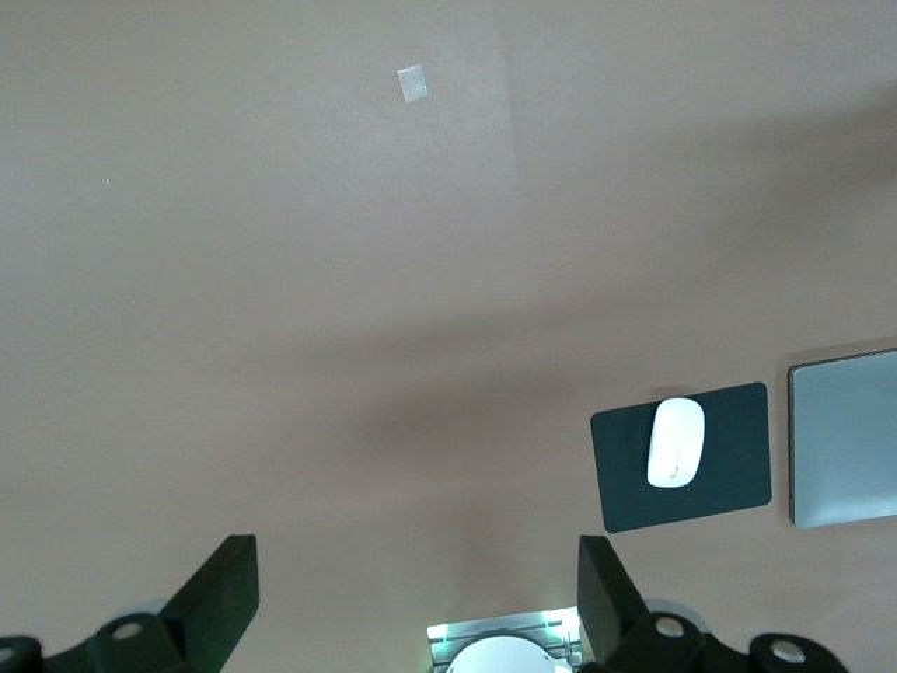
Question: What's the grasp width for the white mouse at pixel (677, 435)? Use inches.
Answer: 2.3 in

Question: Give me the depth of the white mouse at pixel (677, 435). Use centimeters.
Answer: 61.6 cm

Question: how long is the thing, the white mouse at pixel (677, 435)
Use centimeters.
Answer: 10.9 cm

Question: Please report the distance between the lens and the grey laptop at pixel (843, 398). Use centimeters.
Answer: 61.9 cm

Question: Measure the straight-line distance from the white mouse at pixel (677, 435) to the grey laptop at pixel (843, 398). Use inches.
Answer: 7.8 in

